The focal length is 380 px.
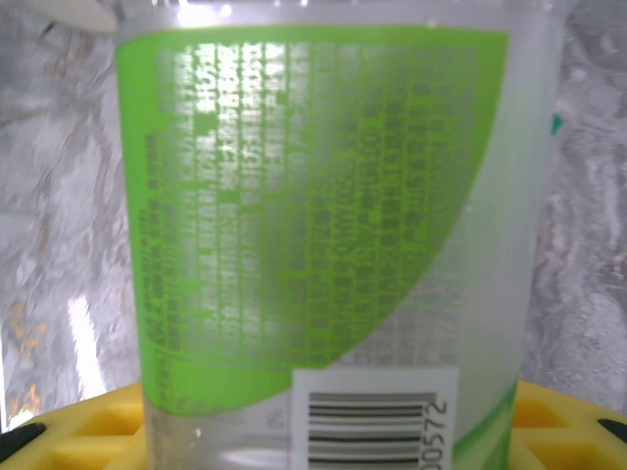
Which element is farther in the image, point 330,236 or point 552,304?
point 552,304

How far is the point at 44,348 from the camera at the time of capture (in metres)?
0.23

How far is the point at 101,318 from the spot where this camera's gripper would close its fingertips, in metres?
0.20

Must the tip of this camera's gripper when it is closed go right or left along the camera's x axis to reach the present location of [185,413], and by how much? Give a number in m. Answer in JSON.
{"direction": "left", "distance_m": 0.019}

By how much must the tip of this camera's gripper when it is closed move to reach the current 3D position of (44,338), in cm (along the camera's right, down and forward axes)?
(-16.9, 2.9, 14.3)

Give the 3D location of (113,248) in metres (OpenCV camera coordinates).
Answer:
(-0.140, 0.009, 0.263)

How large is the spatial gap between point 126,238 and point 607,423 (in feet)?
0.90

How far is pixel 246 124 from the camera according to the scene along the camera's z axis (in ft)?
0.16

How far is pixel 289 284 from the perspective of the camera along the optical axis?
5.1 centimetres

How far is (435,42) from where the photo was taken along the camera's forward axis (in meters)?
0.05

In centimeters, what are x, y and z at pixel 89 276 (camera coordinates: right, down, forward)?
(-15.1, 2.8, 25.4)

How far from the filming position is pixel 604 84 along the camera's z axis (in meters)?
0.39

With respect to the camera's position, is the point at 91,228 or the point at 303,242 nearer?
the point at 303,242

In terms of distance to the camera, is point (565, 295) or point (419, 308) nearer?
point (419, 308)

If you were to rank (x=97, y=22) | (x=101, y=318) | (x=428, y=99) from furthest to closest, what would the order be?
(x=97, y=22) → (x=101, y=318) → (x=428, y=99)

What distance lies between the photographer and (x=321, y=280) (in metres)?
0.05

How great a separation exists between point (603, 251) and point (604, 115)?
153 millimetres

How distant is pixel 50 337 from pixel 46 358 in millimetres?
13

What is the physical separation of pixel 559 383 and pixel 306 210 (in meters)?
0.29

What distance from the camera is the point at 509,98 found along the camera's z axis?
5.1cm

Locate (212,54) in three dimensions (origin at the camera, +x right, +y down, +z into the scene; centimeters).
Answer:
(-1.3, -2.3, 4.9)

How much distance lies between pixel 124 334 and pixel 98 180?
119 mm

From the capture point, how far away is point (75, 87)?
31.5 centimetres

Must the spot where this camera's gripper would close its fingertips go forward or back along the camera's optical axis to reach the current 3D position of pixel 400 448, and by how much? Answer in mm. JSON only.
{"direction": "back", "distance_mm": 40}

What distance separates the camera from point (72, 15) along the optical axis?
325 millimetres

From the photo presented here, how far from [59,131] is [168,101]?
31.1 centimetres

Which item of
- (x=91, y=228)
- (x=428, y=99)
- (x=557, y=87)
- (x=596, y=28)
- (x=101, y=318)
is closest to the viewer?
(x=428, y=99)
